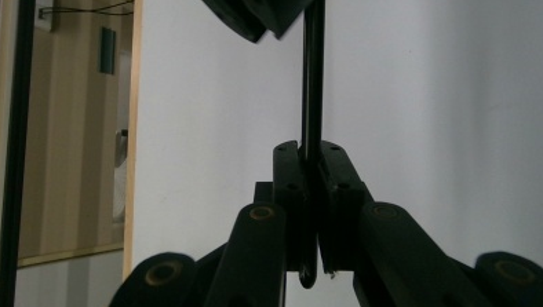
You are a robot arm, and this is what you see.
the thin black stick located at (313, 87) or the spot at (341, 44) nearer camera ... The thin black stick located at (313, 87)
closest between the spot at (538, 2) and the spot at (32, 292) ... The spot at (538, 2)
camera range gap the spot at (401, 145) over the spot at (221, 291) ... 11.1 cm
line length the thin black stick located at (313, 87) to the spot at (538, 2) ... 11.4 cm
3D dist the spot at (401, 145) to the spot at (221, 291) ... 13.9 cm
